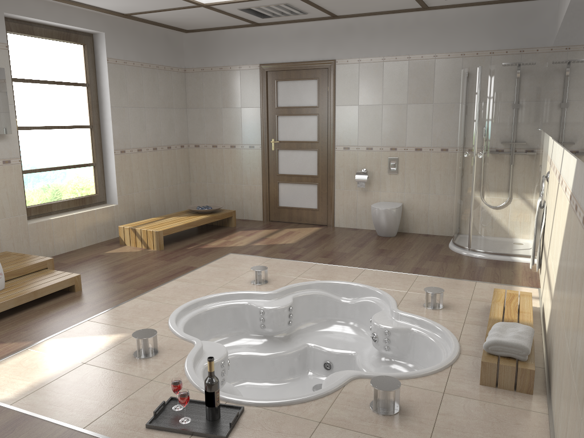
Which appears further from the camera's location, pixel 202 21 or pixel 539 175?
pixel 202 21

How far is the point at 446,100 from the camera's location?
5.86 metres

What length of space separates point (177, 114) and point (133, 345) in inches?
180

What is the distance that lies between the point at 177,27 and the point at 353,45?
2321 millimetres

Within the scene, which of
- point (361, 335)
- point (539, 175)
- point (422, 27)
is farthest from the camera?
point (422, 27)

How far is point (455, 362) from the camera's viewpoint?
2.97m

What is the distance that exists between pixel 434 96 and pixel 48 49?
4302 millimetres

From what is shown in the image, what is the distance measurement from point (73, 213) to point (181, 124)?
2.25 meters

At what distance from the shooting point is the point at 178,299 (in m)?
4.06

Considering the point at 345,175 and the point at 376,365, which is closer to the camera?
the point at 376,365

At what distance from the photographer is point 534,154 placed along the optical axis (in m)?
4.81

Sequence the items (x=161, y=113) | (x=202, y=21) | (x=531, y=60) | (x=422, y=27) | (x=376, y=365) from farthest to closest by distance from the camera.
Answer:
(x=161, y=113), (x=202, y=21), (x=422, y=27), (x=531, y=60), (x=376, y=365)

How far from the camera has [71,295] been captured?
164 inches

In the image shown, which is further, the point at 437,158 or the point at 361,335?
the point at 437,158

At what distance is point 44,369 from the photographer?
116 inches

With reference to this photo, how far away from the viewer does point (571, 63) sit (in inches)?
72.7

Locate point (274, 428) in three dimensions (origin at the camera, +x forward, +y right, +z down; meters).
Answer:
(2.36, -0.08, 0.98)

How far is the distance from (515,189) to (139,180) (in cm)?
446

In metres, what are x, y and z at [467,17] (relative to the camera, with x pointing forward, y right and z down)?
(5.62, 1.95, -2.23)

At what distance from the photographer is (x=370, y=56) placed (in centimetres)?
613

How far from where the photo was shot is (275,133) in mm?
6853

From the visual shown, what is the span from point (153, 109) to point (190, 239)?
1.91 metres

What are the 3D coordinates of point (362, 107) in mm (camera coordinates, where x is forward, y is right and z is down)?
(6282, 875, -1385)
